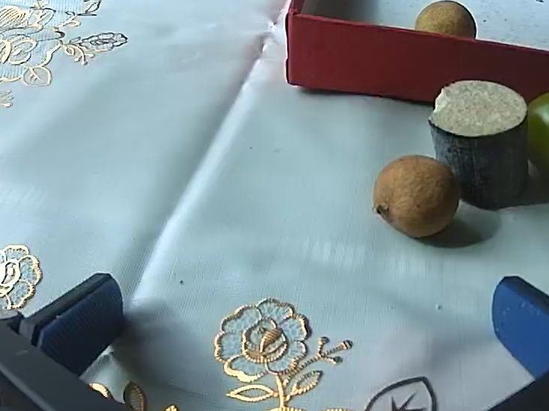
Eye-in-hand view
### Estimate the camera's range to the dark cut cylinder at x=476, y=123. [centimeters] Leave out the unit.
17.7

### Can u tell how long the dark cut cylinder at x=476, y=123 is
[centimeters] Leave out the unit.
4.5

